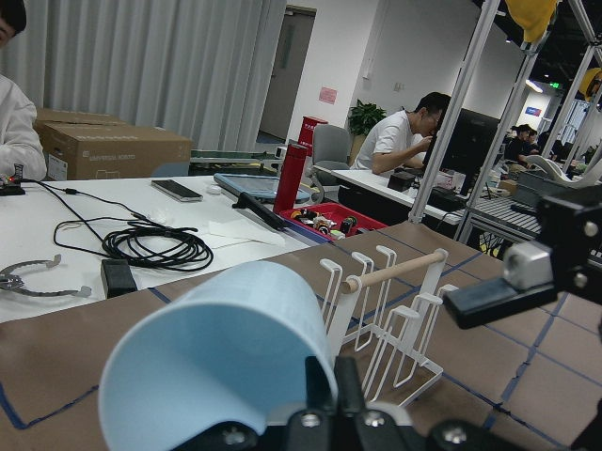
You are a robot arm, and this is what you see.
Camera distance of the cup at pixel (x=217, y=352)? Use m. 0.20 metres
